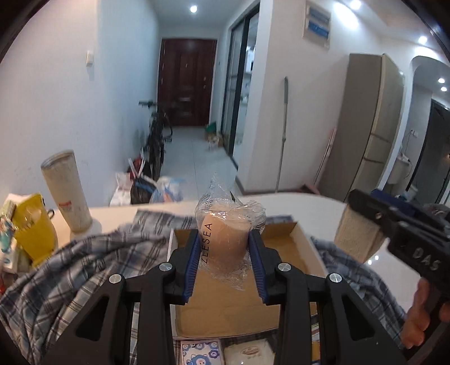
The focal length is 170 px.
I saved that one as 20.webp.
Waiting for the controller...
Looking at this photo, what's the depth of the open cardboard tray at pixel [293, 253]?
0.29 m
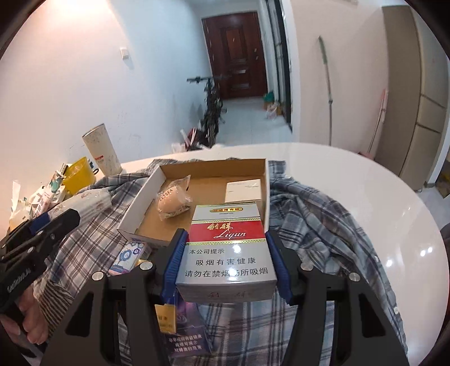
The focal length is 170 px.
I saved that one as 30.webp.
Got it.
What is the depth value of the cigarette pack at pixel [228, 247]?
0.10 m
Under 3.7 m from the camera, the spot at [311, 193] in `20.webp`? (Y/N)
Y
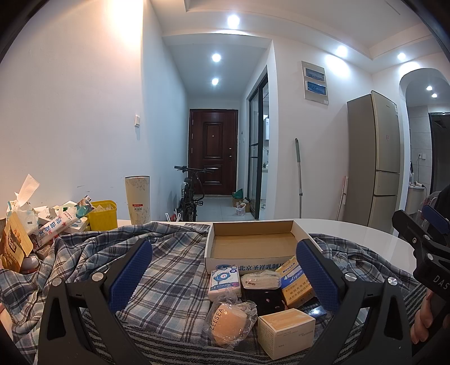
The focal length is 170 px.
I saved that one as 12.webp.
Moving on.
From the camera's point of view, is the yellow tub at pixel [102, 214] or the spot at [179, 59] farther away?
The spot at [179, 59]
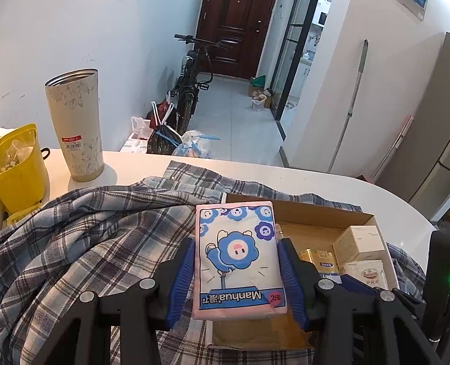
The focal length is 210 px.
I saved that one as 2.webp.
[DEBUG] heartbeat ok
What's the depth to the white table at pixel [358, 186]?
0.42 m
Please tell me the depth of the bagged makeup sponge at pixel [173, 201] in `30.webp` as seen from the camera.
0.28 m
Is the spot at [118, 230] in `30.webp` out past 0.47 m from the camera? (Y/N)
N
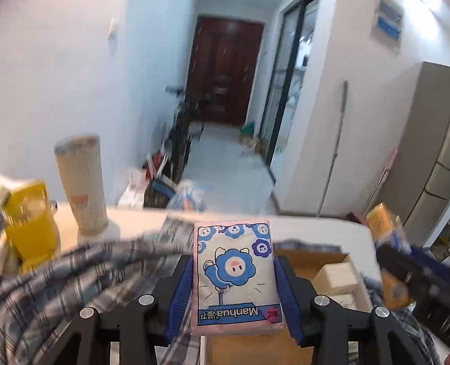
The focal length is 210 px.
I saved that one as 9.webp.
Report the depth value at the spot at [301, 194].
1.57 m
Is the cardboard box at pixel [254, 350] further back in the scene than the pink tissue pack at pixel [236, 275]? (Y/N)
Y
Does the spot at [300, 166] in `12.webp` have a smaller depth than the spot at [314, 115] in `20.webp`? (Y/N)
N
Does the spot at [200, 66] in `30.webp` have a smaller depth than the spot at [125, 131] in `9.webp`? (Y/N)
N
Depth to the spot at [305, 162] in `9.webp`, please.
1.44 m
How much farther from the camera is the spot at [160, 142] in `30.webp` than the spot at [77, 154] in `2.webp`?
1.23 m
